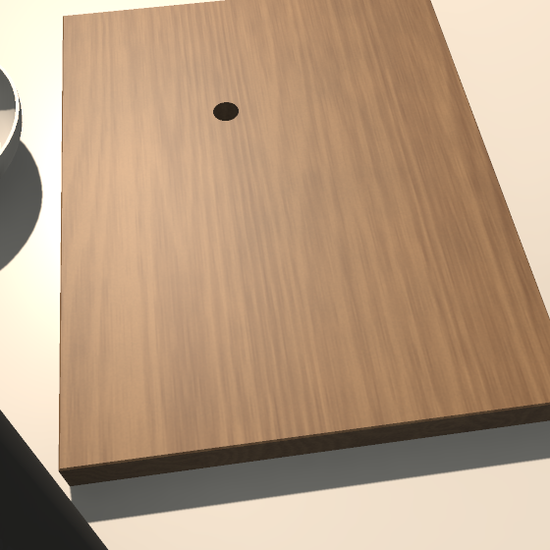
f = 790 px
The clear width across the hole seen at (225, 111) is 0.009m.
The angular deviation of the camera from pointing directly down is 32°.
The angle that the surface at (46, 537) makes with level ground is 90°.
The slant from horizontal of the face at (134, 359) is 0°.
